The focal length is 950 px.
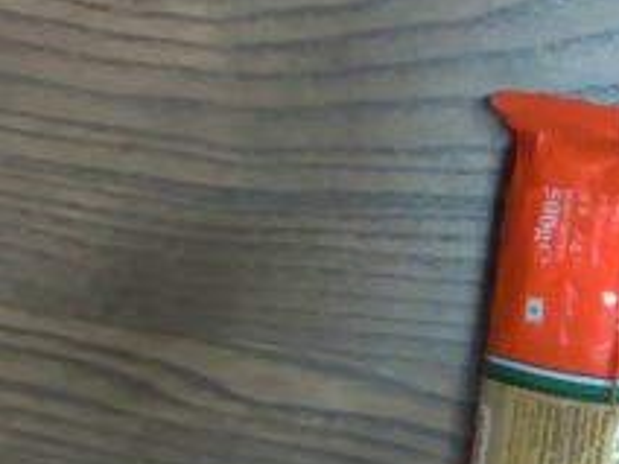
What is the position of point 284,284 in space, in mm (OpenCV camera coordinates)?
(-6, 14, 247)

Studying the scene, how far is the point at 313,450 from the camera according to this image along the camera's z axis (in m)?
0.246

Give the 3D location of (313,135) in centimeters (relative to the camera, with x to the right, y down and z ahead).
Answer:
(0.2, -2.4, 24.5)

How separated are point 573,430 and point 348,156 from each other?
89mm

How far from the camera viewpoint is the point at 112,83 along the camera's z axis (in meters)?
0.251

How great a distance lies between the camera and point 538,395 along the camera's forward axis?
210 millimetres

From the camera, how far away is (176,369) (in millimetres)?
250

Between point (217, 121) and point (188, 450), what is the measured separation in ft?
0.283

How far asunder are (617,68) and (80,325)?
152mm

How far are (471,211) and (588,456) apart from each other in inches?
2.73

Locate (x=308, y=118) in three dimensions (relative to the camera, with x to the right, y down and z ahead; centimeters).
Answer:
(0.0, -2.8, 24.5)

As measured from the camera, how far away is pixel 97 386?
9.96 inches

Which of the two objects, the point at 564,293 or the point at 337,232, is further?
the point at 337,232

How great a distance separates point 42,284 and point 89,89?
0.170 ft

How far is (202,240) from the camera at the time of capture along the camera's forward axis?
249 millimetres

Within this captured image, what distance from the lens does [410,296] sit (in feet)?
0.796

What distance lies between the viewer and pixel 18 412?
256 mm

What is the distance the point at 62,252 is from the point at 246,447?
0.229 ft

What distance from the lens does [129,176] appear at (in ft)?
0.824
